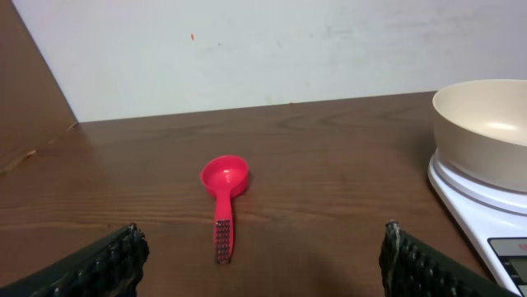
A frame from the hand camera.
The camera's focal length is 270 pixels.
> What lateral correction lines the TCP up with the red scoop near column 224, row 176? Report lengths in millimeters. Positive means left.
+60
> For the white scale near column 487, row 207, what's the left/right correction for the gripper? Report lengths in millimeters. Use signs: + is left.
-221
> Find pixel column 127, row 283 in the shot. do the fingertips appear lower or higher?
higher
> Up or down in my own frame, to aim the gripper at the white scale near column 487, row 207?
down
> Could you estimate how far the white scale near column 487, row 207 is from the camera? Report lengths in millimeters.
263
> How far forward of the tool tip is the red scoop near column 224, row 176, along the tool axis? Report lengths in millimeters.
257
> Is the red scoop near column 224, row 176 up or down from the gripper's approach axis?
down
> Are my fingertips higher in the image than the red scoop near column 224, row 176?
no
